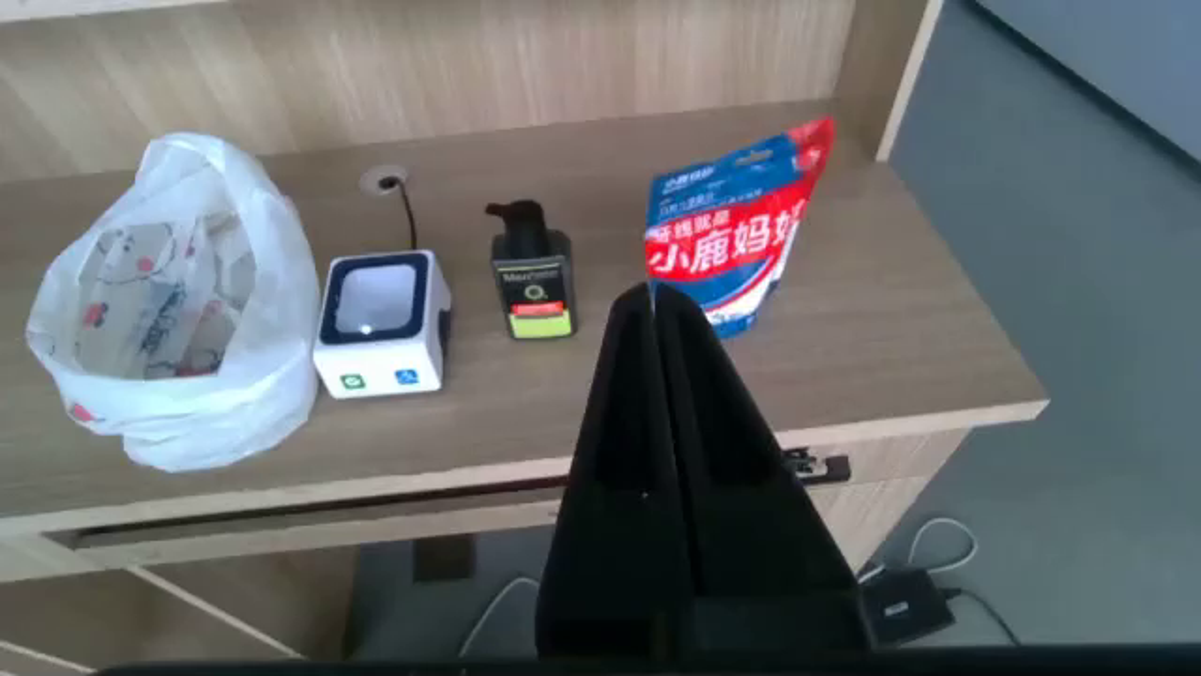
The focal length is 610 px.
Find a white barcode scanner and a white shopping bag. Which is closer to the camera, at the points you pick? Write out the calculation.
White barcode scanner: at (381, 322), depth ≈ 50.6 cm
White shopping bag: at (162, 308), depth ≈ 59.1 cm
Depths: 50.6 < 59.1
Closer to the camera: white barcode scanner
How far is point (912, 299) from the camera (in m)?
0.591
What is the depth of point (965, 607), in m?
1.304
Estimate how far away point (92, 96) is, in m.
0.695
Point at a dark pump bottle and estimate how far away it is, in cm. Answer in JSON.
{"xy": [532, 278], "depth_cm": 49.9}
